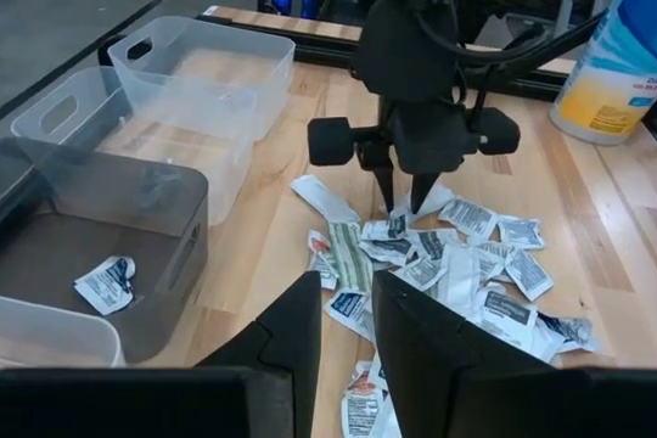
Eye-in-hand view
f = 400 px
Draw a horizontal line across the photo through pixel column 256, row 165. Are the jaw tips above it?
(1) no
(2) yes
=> (1) no
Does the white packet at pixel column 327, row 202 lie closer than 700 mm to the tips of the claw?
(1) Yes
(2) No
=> (1) Yes
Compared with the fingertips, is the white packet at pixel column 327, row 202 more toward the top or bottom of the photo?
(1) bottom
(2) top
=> (2) top
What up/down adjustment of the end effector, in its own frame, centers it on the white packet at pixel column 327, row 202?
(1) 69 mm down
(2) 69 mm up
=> (1) 69 mm down
